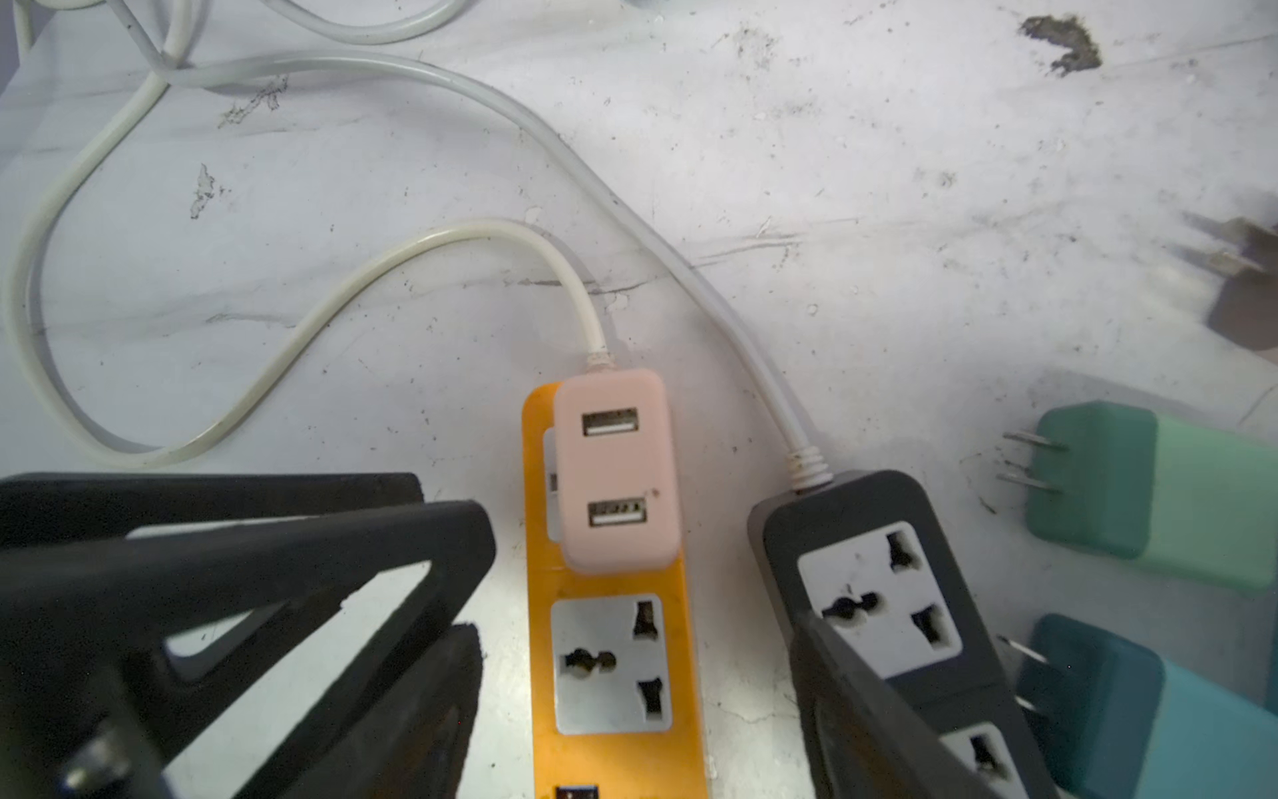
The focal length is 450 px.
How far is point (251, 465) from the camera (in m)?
0.20
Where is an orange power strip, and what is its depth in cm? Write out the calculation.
Position in the image: (623, 764)
Opposite edges: (528, 594), (685, 589)
Apparent size = √((685 − 528)² + (594 − 589)²) = 157 px
True size ≈ 4.8 cm
Distance = focal length × true size / apparent size = 450 × 4.8 / 157 = 13.8 cm
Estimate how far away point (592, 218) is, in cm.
19.5
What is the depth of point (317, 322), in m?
0.20
